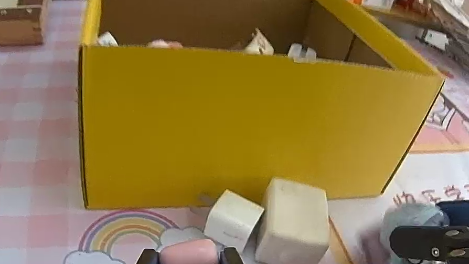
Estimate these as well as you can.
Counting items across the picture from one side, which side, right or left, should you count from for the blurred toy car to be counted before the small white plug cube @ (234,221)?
right
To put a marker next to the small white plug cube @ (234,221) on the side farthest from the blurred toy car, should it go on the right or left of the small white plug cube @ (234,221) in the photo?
left
